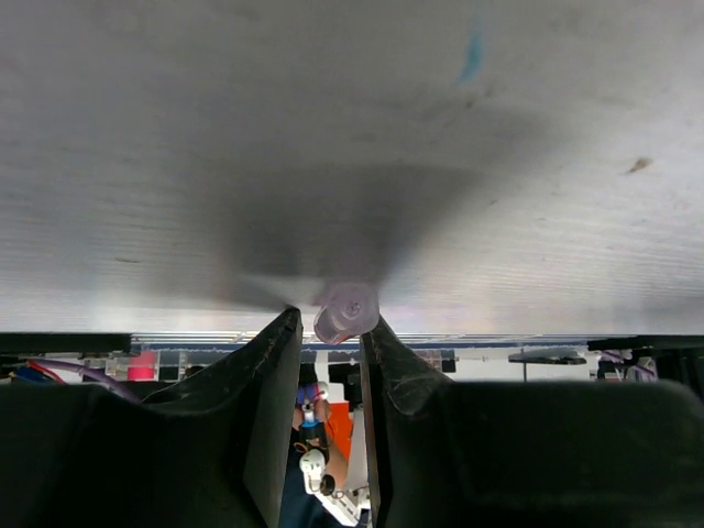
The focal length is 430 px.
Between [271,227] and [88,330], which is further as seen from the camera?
[88,330]

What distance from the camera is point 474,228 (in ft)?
0.218

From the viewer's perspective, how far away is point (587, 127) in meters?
0.039

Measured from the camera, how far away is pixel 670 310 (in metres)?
0.183

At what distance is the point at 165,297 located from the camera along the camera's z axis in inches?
4.58

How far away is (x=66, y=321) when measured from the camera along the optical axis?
0.161 metres

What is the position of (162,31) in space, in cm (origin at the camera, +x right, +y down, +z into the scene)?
(-1.1, -1.5, 2.7)

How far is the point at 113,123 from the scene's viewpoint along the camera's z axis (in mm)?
36

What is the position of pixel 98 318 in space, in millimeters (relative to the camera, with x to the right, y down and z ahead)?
(-88, 18, 153)

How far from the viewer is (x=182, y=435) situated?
1.87 inches

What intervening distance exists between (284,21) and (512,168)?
0.031 metres

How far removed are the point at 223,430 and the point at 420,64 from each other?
0.054 meters

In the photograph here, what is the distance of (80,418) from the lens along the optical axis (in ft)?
0.113

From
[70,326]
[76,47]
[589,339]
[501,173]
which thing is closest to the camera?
[76,47]

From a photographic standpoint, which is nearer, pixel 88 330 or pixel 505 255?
pixel 505 255

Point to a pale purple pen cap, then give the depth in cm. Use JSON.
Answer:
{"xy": [347, 311], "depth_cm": 11.1}

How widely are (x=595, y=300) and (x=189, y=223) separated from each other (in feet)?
0.455

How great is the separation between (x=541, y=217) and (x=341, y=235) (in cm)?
3.0
